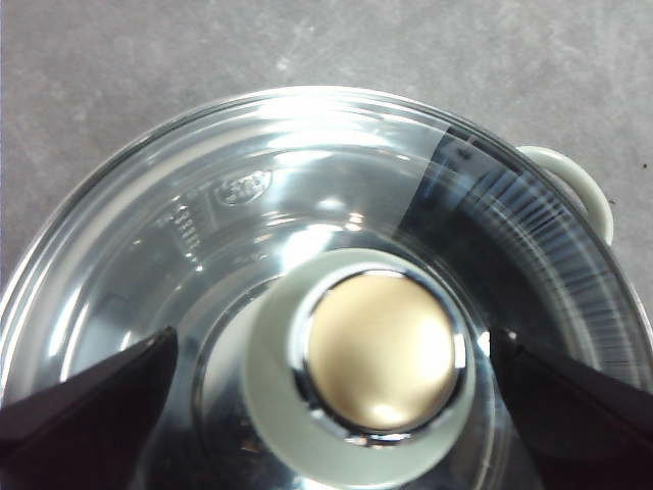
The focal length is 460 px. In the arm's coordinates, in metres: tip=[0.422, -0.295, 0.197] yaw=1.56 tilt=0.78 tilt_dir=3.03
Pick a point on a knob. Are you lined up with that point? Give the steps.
Knob: at (380, 352)
Going straight down, the gripper lands at: (333, 339)
Gap right in the picture ≈ 0.010 m
Gap up in the picture ≈ -0.007 m
Picture right, in the arm's axes = (cos(yaw), sin(yaw)) = (cos(1.56), sin(1.56)) = (0.011, 1.000)
Picture up, in the arm's axes = (-sin(yaw), cos(yaw)) = (-1.000, 0.011)
Move = gap right * picture right + gap up * picture up = 0.010 * (0.011, 1.000) + (-0.007) * (-1.000, 0.011) = (0.007, 0.010) m
New position = tip + move = (0.422, -0.295) + (0.007, 0.010) = (0.429, -0.285) m
Length of the move = sqrt(0.007^2 + 0.010^2) = 0.012 m
Lined up (within 0.02 m)? 0.012 < 0.02, so yes
